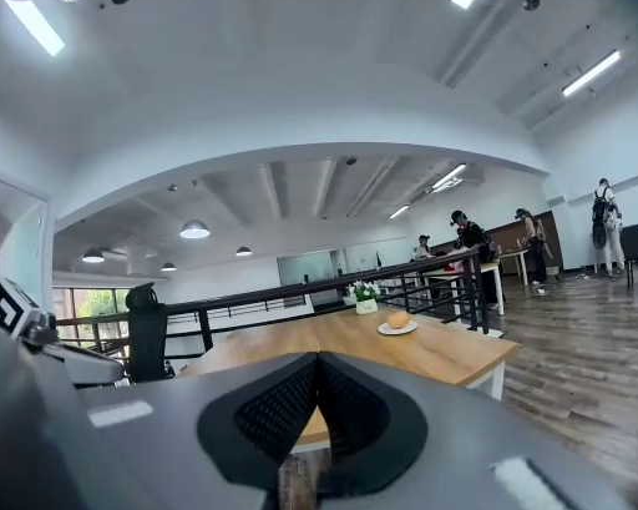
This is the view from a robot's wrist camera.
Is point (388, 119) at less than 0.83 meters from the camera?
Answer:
no
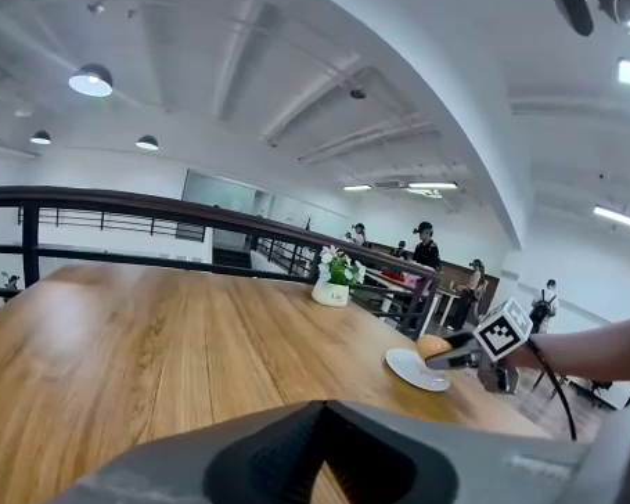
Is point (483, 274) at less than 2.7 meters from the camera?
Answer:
no
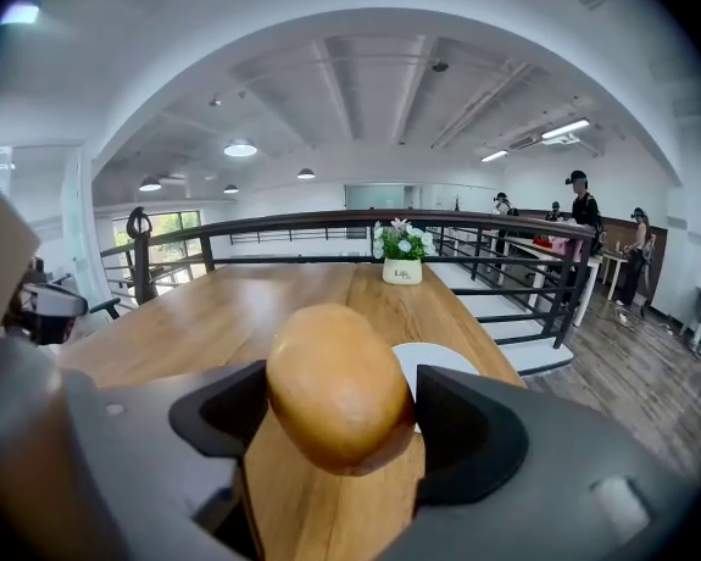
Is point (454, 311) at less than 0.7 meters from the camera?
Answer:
yes
